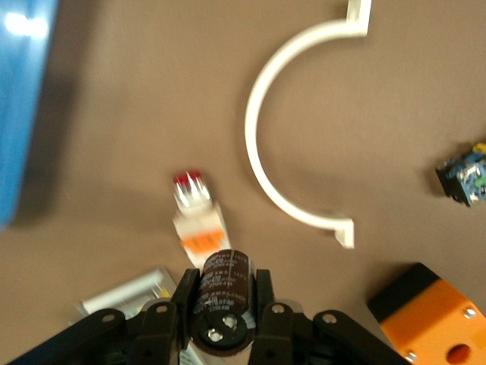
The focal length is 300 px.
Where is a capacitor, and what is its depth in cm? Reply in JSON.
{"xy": [223, 330], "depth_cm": 12.1}
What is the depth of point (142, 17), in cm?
22.2
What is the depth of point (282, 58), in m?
0.21
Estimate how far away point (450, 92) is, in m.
0.25
